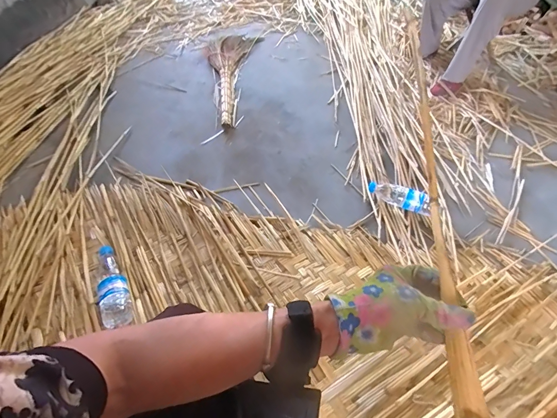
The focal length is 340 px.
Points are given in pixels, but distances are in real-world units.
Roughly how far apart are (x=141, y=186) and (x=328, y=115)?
0.79m

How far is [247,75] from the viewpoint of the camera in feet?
5.26

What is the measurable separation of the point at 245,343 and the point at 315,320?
0.07 meters

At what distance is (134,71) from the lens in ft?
5.22

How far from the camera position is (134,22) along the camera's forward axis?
1.83m

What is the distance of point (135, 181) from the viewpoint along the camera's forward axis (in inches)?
43.21

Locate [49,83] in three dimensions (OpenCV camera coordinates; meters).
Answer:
(-0.940, -0.516, 1.394)

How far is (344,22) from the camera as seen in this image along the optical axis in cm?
186.4

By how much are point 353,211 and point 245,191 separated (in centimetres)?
35.4

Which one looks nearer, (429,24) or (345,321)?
(345,321)

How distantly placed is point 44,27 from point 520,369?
225.7 centimetres

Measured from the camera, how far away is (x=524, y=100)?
4.942 ft

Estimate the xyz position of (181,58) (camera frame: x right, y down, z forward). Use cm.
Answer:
(-48.6, -75.4, 169.7)

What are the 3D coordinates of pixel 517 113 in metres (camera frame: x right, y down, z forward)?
(1.016, -0.405, 1.445)

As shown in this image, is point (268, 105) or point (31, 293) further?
point (268, 105)

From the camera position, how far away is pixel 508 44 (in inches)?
71.91

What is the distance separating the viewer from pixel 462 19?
2.05 meters

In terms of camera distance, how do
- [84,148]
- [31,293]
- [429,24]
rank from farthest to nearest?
1. [429,24]
2. [84,148]
3. [31,293]

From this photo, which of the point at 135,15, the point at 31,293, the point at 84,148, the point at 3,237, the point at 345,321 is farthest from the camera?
the point at 135,15

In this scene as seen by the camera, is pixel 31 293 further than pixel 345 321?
Yes

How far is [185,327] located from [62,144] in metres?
1.19

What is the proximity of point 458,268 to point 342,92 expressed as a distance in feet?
3.03

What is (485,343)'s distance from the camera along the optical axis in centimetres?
80.9
